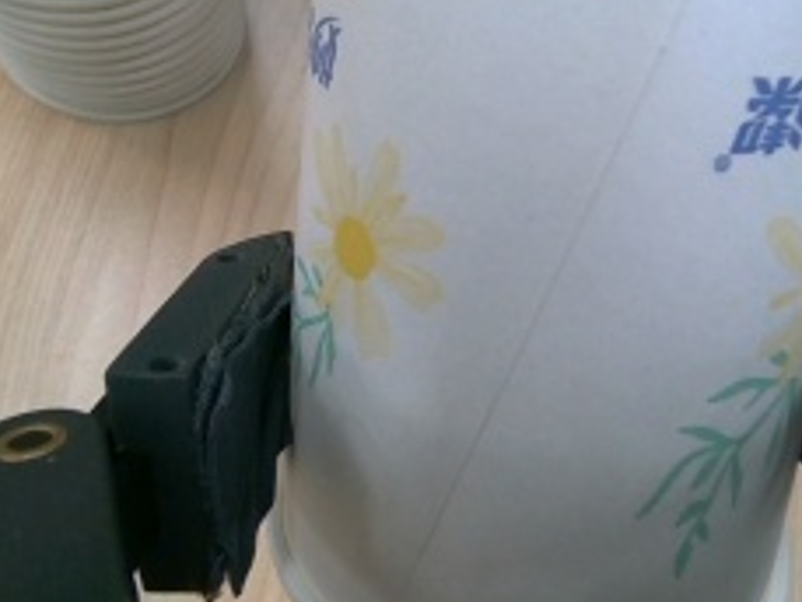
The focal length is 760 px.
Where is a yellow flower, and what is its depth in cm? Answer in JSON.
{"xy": [379, 232], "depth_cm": 7.1}
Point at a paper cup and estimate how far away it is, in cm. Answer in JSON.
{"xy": [600, 22], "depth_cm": 5.9}
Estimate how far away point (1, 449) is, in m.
0.067
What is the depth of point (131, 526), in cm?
7.0
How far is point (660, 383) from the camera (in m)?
0.070
